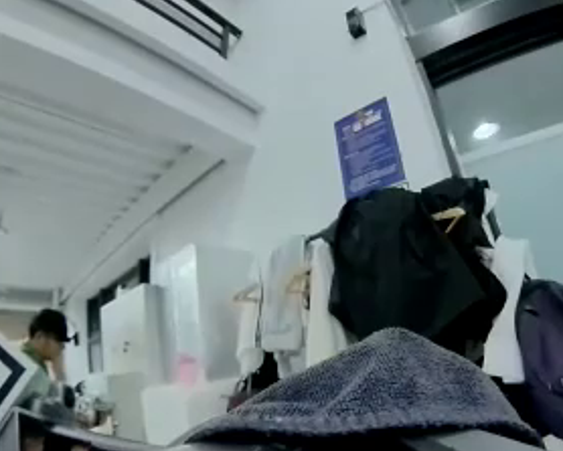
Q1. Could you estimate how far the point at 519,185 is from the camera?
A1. 3.7 feet

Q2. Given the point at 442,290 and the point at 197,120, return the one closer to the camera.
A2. the point at 442,290

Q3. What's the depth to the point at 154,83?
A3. 5.2 feet

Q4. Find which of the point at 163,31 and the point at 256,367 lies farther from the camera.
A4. the point at 163,31

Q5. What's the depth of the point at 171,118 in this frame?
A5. 5.6 feet

